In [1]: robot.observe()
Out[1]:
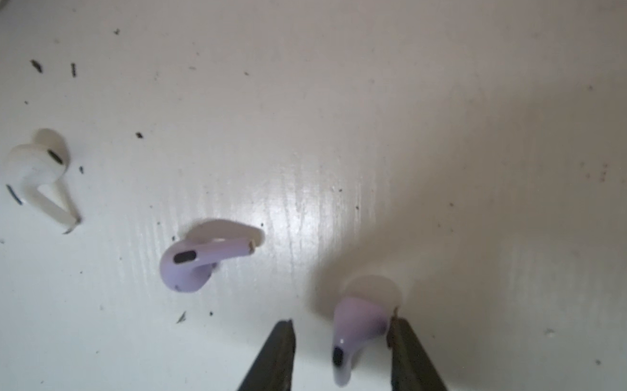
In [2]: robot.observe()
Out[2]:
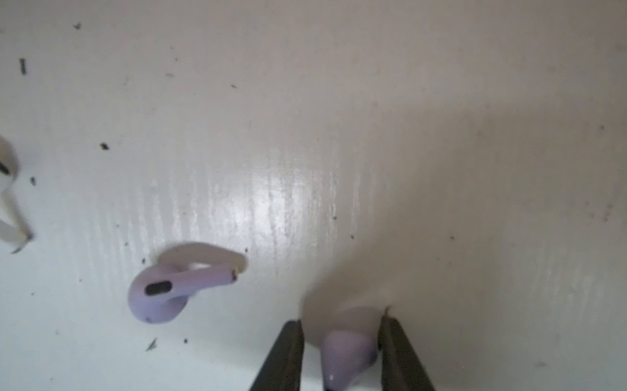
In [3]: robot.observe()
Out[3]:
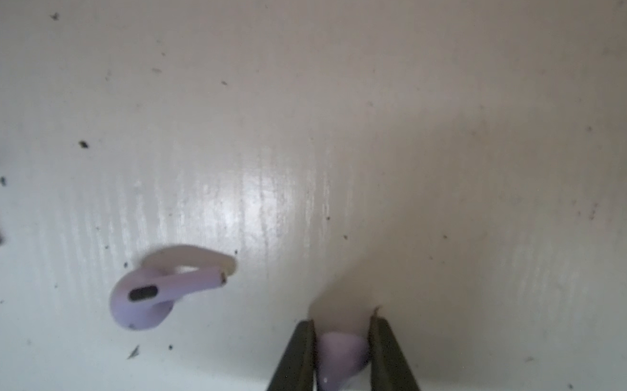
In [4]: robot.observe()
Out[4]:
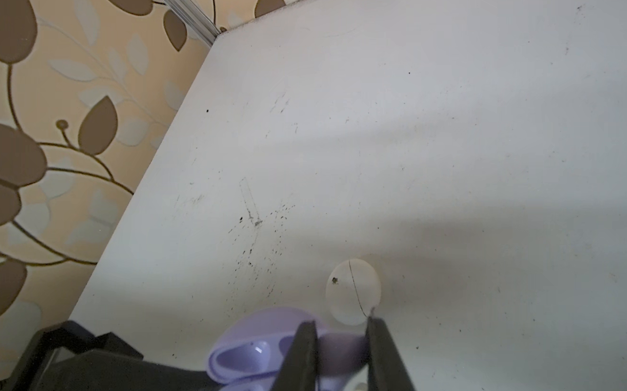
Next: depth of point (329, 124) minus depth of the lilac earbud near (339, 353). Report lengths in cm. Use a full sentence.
Depth-wise, point (329, 124) exceeds the lilac earbud near (339, 353) by 31 cm.
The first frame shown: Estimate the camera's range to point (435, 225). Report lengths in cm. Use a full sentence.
The estimated depth of point (435, 225) from the camera is 9 cm.
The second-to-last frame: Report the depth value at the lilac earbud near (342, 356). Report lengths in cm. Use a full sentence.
The lilac earbud near (342, 356) lies at roughly 10 cm from the camera.
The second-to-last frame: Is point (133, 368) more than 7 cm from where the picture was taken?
Yep
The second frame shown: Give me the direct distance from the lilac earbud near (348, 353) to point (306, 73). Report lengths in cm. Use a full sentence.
In the real scene, the lilac earbud near (348, 353) and point (306, 73) are separated by 8 cm, point to point.
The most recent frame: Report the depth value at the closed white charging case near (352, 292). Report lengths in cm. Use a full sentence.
Measured from the camera, the closed white charging case near (352, 292) is 27 cm away.
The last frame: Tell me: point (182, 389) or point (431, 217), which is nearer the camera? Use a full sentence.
Between point (182, 389) and point (431, 217), the one that comes first in depth is point (182, 389).
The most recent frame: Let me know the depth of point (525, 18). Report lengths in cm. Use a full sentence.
The camera is separated from point (525, 18) by 30 cm.
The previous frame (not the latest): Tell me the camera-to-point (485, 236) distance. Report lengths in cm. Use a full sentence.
Point (485, 236) lies at roughly 9 cm from the camera.
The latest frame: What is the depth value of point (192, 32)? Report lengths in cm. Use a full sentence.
Point (192, 32) appears at a camera distance of 79 cm.
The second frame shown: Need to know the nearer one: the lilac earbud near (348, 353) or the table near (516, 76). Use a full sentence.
Between the lilac earbud near (348, 353) and the table near (516, 76), the lens is nearest to the table.
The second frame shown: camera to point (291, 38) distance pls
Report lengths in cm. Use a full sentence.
Looking through the camera, point (291, 38) is about 8 cm away.
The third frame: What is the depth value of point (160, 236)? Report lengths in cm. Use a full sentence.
The estimated depth of point (160, 236) from the camera is 10 cm.
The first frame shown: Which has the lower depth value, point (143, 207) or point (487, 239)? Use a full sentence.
In the comparison between point (143, 207) and point (487, 239), the closer to the camera is point (487, 239).
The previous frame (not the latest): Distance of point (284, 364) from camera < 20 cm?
Yep
